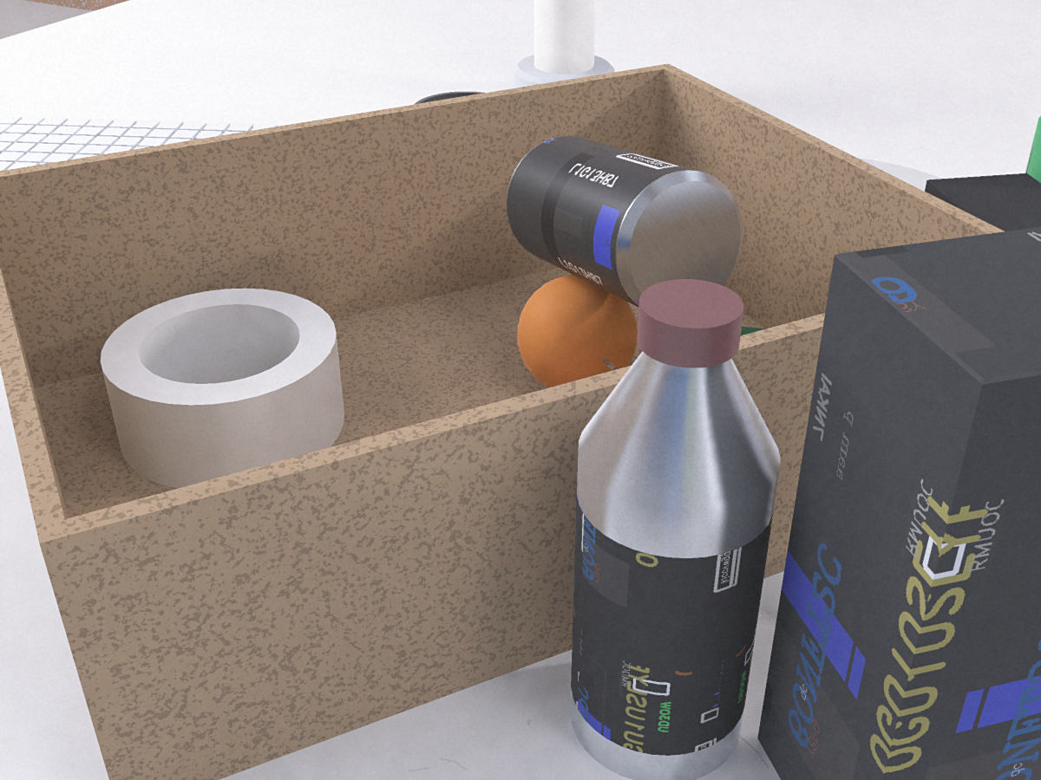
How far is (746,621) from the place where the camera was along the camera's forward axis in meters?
0.374

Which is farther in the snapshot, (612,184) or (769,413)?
(612,184)

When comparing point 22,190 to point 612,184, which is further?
point 22,190

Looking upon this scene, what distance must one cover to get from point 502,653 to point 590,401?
0.359ft

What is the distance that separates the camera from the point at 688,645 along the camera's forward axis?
1.200ft

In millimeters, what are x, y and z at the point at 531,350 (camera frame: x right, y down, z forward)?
(5, -20, 580)

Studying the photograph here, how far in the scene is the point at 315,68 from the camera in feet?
3.566

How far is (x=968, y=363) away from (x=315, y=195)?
43.7cm

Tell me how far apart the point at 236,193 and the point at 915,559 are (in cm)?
42.9

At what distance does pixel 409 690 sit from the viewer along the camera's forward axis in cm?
42.5

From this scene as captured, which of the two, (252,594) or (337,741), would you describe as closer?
(252,594)

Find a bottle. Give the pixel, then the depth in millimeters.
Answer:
[671, 544], 344 millimeters

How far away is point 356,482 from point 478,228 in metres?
0.347

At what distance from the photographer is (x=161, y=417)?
20.40 inches

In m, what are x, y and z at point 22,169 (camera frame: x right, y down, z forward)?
(-0.241, -0.107, 0.562)

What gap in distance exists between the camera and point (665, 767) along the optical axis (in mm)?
397

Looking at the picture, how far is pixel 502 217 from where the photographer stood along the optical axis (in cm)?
69.3

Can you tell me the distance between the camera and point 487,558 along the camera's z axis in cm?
41.0
